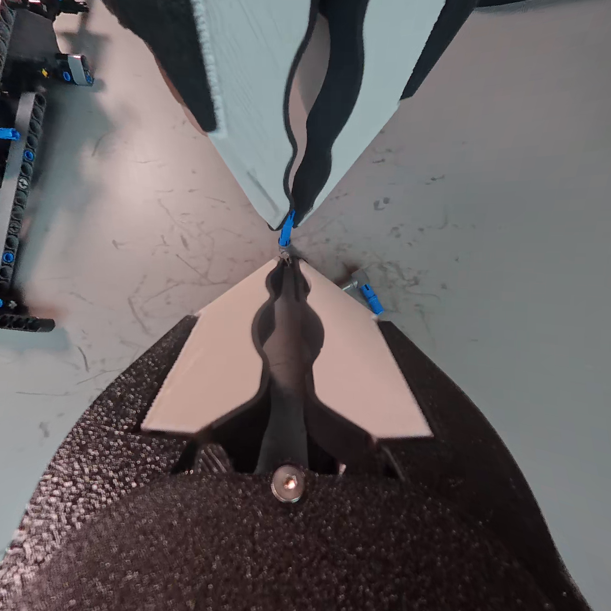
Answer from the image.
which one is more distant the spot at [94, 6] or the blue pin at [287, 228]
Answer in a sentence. Comparing the blue pin at [287, 228] and the spot at [94, 6], the more distant object is the spot at [94, 6].
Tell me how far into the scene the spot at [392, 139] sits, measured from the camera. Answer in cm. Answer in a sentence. The camera is separated from the spot at [392, 139] by 17.0cm.
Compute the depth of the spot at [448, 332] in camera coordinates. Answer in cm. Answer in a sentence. Looking through the camera, the spot at [448, 332] is about 15.1cm away.
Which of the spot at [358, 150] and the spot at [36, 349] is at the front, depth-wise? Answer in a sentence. Comparing how far the spot at [358, 150] and the spot at [36, 349] are from the camera, the nearer is the spot at [358, 150].
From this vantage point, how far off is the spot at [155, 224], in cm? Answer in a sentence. In this image, the depth of the spot at [155, 224] is roughly 15.7cm.
